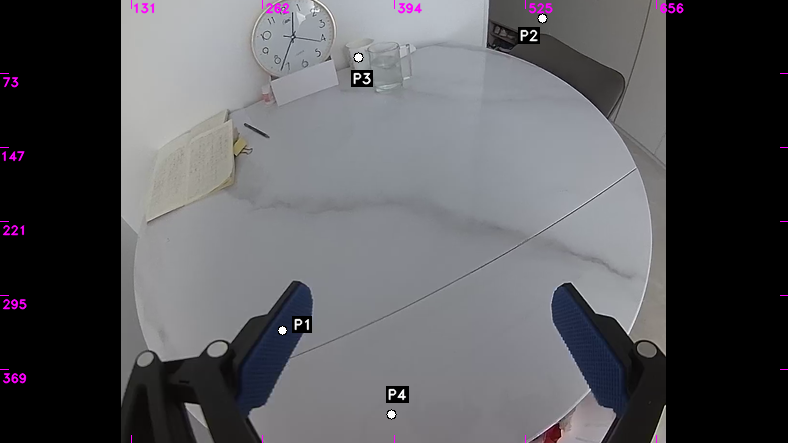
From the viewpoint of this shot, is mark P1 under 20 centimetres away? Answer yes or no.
yes
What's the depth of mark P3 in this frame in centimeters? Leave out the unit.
78.4
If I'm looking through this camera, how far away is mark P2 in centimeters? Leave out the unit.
177.4
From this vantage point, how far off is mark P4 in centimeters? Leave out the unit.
31.6
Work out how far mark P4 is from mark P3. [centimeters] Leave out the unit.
86.6
